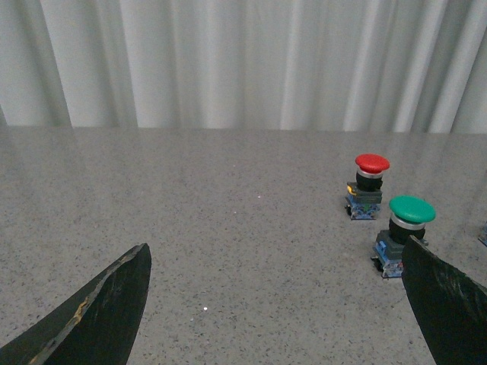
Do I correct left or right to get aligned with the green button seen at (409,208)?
right
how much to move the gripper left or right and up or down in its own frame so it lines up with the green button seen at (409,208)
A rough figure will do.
right 6 in, down 3 in
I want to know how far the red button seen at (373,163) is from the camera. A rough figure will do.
14 in
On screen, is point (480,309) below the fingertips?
yes
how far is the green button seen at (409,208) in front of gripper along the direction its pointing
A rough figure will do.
6 in
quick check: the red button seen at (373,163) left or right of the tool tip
right
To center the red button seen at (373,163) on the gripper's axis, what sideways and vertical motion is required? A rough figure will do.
right 6 in, down 3 in
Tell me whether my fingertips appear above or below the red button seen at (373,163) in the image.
below
